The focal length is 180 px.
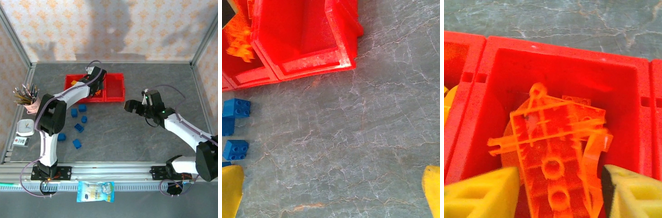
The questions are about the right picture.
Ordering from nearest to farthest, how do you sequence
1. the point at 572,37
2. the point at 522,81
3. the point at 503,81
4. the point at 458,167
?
1. the point at 458,167
2. the point at 503,81
3. the point at 522,81
4. the point at 572,37

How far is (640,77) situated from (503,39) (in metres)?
0.101

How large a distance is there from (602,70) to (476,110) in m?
0.093

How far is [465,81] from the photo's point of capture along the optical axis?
11.9 centimetres

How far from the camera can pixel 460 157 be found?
10.3 centimetres

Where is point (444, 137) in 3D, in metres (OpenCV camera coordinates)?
(-0.065, 0.017, 0.107)

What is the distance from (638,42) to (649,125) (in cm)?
15.7

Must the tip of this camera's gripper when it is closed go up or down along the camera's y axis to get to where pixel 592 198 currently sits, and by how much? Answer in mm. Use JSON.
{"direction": "down", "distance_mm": 32}

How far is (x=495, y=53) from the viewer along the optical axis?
12.4cm

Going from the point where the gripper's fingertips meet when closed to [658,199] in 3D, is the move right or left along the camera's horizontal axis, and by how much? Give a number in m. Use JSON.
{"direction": "right", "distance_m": 0.035}

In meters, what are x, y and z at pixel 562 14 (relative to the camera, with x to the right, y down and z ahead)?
(0.013, -0.126, 0.237)

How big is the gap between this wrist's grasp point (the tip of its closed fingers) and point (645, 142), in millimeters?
59

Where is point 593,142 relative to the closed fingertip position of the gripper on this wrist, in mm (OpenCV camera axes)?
(28, -9, 43)

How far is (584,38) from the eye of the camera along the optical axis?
0.227 meters

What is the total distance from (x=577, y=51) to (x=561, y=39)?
0.108 meters

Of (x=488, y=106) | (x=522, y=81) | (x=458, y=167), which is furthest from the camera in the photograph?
(x=522, y=81)

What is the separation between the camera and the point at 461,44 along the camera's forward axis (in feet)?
0.421

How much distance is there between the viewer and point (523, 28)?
0.228m

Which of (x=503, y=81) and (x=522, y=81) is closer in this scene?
(x=503, y=81)

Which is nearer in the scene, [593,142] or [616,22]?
[593,142]

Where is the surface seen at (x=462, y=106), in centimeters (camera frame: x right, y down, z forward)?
(-5.7, -0.2, 11.3)

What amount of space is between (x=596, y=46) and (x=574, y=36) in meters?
0.030

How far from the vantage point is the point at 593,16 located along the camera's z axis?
239 mm

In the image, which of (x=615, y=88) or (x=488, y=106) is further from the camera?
(x=615, y=88)

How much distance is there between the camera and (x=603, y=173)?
88mm

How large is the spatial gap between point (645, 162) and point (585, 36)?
0.175 metres

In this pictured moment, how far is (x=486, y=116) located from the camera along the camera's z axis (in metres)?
0.120
